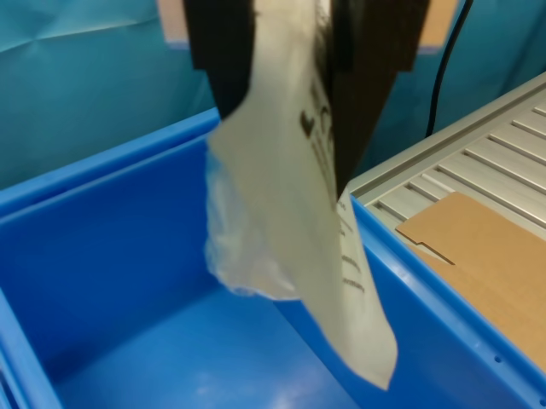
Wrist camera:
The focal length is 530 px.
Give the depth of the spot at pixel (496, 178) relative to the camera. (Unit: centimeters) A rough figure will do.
49
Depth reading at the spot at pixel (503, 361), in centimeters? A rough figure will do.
20
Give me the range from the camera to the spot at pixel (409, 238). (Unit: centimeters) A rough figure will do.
42
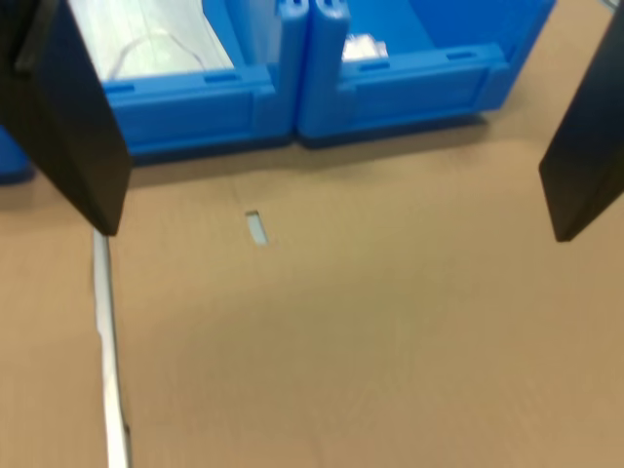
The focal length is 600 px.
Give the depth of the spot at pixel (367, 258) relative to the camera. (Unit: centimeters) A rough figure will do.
34
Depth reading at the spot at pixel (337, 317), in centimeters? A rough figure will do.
31
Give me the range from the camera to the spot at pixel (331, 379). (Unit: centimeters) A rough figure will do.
28
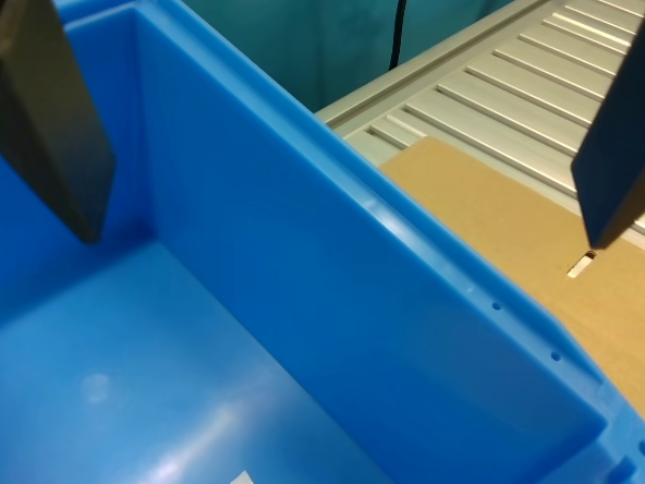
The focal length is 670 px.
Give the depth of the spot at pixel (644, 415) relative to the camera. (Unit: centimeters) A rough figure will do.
31
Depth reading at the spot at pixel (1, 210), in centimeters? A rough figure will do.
26
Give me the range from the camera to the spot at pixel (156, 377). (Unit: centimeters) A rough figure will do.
29
